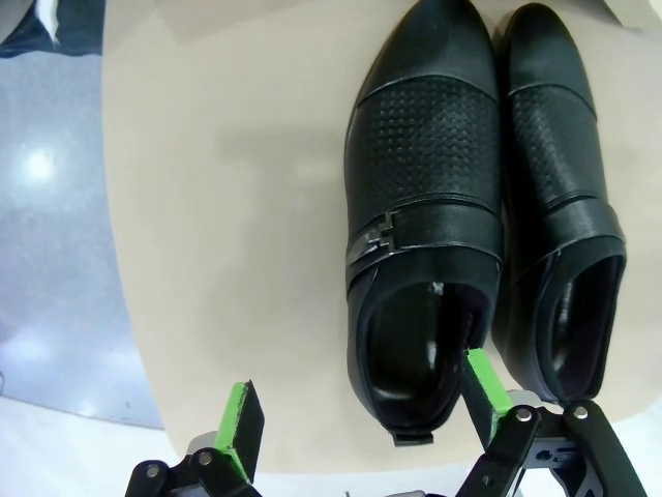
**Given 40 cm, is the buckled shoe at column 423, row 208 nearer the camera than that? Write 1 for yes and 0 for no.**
1

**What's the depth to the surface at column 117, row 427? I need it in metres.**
1.35

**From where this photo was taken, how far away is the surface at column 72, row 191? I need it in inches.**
41

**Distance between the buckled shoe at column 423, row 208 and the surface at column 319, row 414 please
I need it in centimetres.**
21

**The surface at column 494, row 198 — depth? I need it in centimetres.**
18

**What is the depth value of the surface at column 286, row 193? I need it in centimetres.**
25

